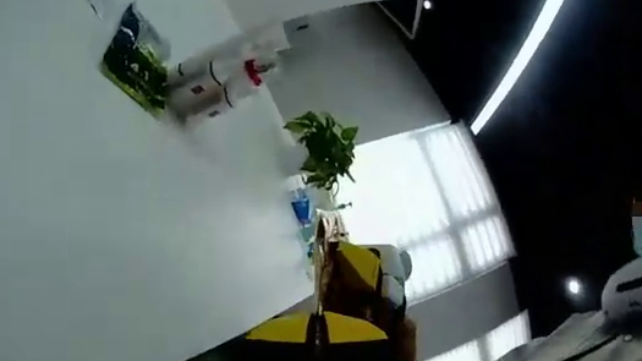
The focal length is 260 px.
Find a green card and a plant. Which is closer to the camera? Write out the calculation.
Green card: pixel (135, 63), depth ~ 22.7 cm
Plant: pixel (324, 148), depth ~ 112.4 cm
Comparison: 22.7 < 112.4
Answer: green card
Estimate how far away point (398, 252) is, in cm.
28.0
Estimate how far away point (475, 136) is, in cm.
250.2
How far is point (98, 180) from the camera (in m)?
0.161
